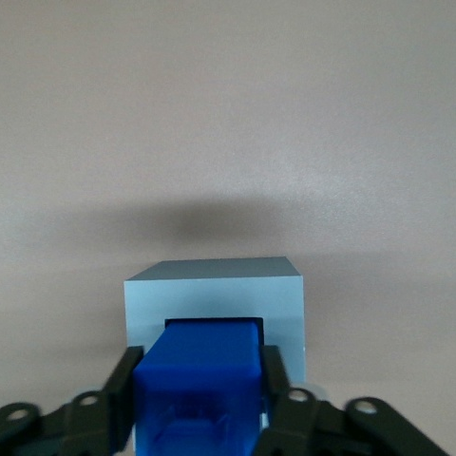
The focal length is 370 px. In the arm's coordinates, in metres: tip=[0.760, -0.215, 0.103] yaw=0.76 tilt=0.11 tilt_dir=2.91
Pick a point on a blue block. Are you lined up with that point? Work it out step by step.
Blue block: pixel (197, 385)
Going straight down, the gripper lands at: (205, 354)
Offset right in the image ≈ 0.001 m
Offset up in the image ≈ 0.001 m
Image right, in the arm's axes = (cos(yaw), sin(yaw)) = (cos(0.76), sin(0.76)) = (0.725, 0.689)
Image up, in the arm's axes = (-sin(yaw), cos(yaw)) = (-0.689, 0.725)
Move = offset right × image right + offset up × image up = 0.001 × (0.725, 0.689) + 0.001 × (-0.689, 0.725) = (0.000, 0.001) m
New position = tip + move = (0.760, -0.215) + (0.000, 0.001) = (0.760, -0.214) m
Length of the move = √(0.000² + 0.001²) = 0.001 m
Lined up (within 0.02 m)? 0.001 < 0.02, so yes
